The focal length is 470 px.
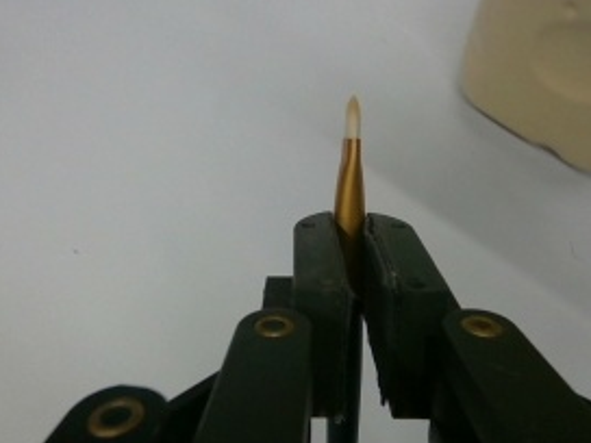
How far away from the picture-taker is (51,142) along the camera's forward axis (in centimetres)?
23.4

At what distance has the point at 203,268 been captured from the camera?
0.676 ft

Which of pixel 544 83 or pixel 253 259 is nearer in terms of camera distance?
pixel 544 83

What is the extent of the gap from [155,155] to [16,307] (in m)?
0.091

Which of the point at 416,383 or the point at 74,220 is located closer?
the point at 416,383

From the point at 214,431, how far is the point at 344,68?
203 millimetres

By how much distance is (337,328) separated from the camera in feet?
0.228

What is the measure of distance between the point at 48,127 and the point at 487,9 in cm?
20.5

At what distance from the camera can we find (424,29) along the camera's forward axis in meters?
0.225

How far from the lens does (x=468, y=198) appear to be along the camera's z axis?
0.653 ft

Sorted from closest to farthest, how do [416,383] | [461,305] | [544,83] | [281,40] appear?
1. [416,383]
2. [544,83]
3. [461,305]
4. [281,40]

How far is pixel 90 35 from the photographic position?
249mm

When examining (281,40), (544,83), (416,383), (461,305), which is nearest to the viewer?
(416,383)

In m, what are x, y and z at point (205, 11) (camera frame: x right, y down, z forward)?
(-0.046, -0.108, 0.244)

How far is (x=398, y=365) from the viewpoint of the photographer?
0.234 ft

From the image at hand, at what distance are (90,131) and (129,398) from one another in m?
0.208

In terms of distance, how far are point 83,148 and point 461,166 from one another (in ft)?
0.580

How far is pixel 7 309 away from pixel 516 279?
0.219 meters

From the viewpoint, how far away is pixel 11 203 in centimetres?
22.7

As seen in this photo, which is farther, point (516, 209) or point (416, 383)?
point (516, 209)

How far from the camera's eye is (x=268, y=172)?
214mm

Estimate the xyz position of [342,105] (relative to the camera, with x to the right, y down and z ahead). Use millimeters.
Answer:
(22, -54, 219)

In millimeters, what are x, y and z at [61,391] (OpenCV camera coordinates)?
(-97, 71, 199)
